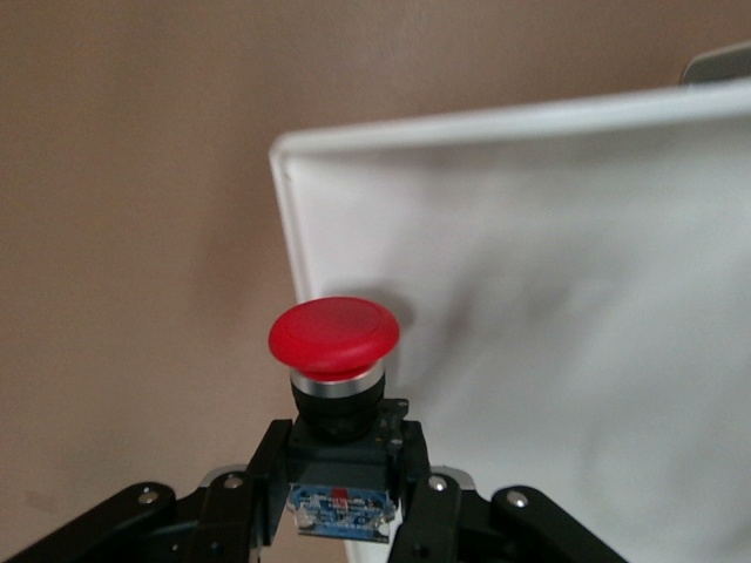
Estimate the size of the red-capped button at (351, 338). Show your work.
Physical size ≈ 3.7 cm
Edge pixels: (269, 338), (398, 338)
Size in pixels = 398 - 269 = 129 px
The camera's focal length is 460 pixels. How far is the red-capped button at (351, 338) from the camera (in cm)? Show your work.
Distance = focal length × physical size / size in pixels = 460 × 3.7 / 129 = 13.2 cm
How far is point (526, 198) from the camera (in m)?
0.157
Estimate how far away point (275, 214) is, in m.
0.318
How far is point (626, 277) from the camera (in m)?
0.168
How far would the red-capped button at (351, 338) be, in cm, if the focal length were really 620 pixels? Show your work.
Distance = focal length × physical size / size in pixels = 620 × 3.7 / 129 = 17.8 cm
